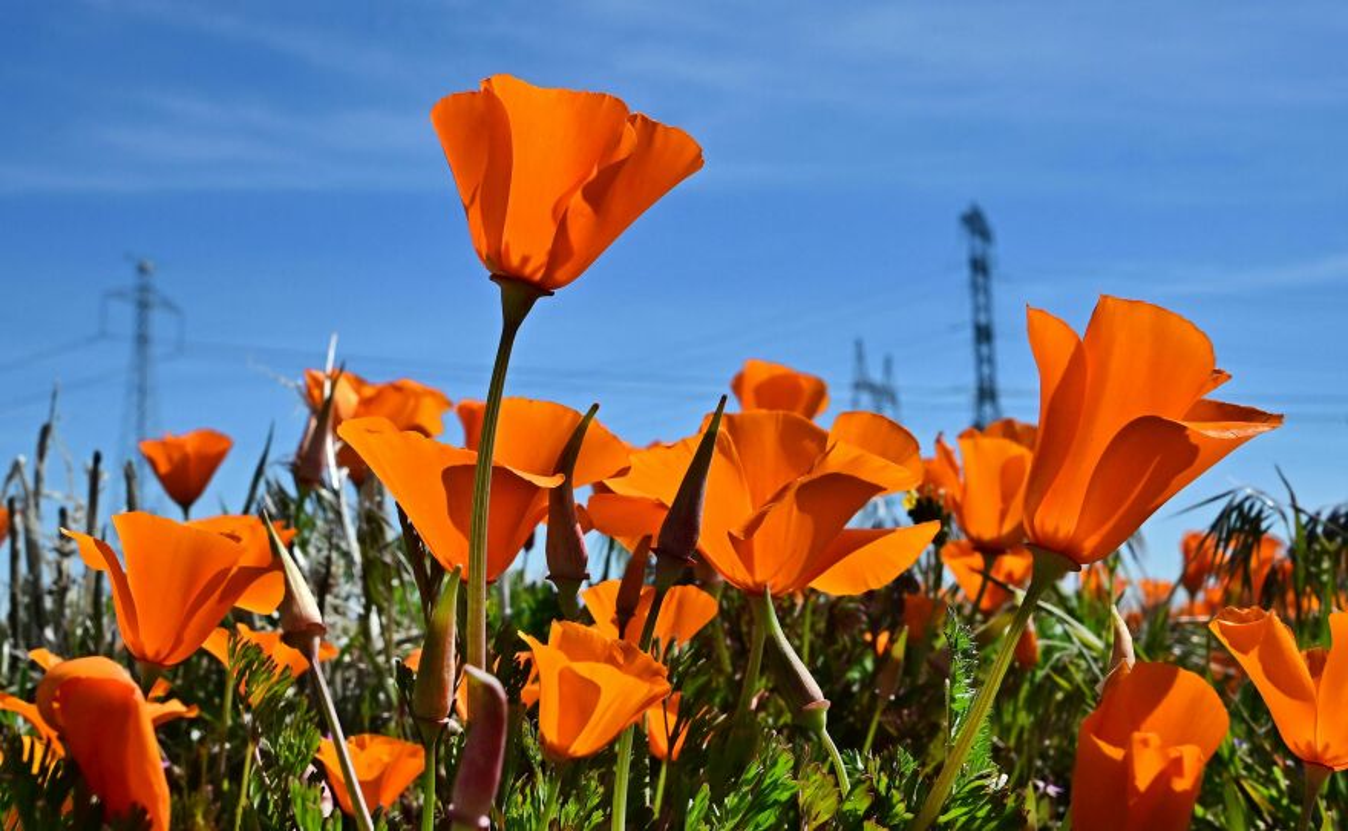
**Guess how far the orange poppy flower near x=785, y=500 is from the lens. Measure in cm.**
44.2 centimeters

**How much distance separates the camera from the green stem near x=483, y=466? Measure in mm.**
404 millimeters

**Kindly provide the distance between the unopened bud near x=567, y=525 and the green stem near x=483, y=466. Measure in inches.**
1.6 inches

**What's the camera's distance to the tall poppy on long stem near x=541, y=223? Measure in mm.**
418 millimeters

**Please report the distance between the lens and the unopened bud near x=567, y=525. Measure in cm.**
44.1 centimeters

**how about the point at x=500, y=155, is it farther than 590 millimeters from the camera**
No

